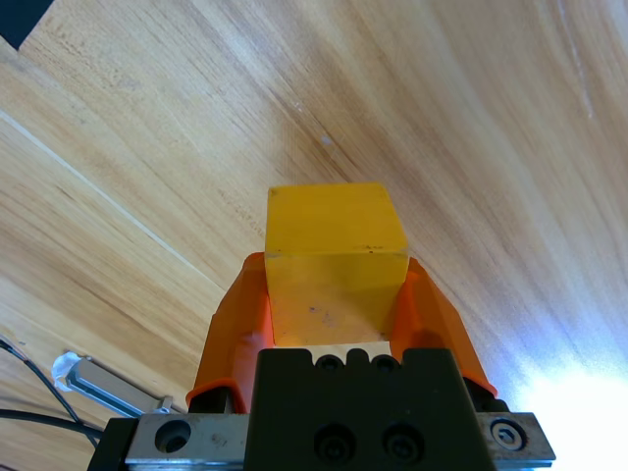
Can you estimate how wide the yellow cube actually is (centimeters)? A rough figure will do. 4 cm.
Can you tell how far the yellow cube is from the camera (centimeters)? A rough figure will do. 11 cm.
